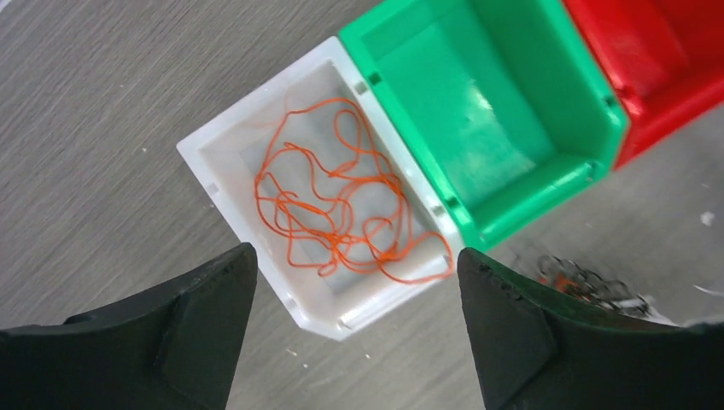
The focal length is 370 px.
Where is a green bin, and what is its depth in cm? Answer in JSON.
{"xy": [481, 72], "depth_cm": 29.2}
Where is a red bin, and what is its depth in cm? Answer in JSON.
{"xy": [655, 38], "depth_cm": 28.7}
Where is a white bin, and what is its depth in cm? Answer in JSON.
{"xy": [335, 303], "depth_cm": 28.8}
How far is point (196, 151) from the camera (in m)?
0.23
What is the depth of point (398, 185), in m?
0.30
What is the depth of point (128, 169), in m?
0.31
